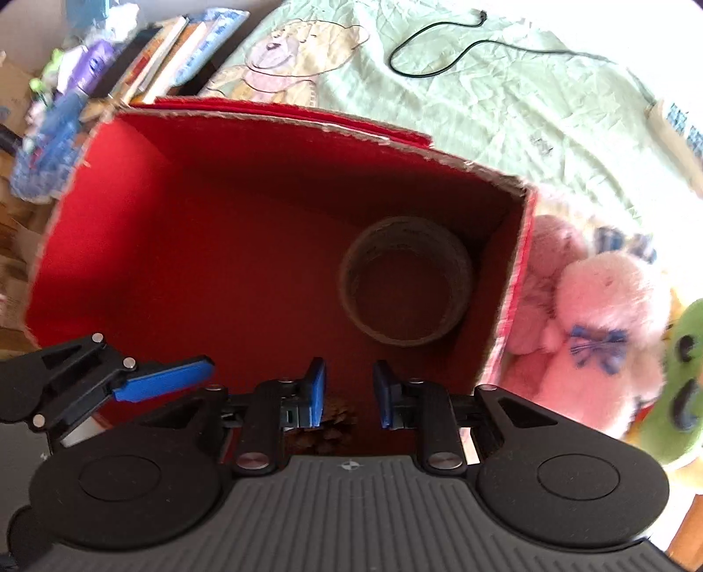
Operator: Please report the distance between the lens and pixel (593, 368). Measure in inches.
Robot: about 6.0 inches
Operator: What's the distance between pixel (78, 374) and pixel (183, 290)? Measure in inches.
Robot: about 6.4 inches
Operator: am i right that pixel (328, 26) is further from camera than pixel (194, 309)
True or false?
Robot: true
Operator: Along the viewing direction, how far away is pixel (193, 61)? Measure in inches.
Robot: about 15.0 inches
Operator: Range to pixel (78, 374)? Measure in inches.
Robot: about 4.9 inches
